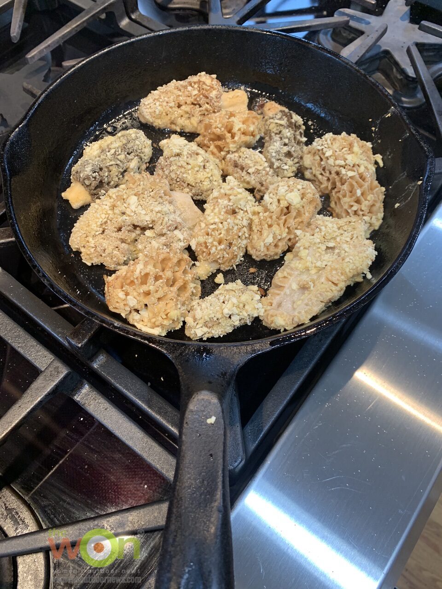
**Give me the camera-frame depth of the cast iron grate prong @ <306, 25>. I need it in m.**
It's about 0.481 meters away.

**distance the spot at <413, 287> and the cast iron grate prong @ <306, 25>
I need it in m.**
About 0.256 meters, straight-line.

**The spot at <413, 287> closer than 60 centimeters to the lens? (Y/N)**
Y

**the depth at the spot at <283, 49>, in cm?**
The depth is 47.1 centimeters.

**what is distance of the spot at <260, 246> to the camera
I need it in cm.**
The camera is 40.1 centimeters from the spot at <260, 246>.

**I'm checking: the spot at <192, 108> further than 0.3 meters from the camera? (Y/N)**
Y

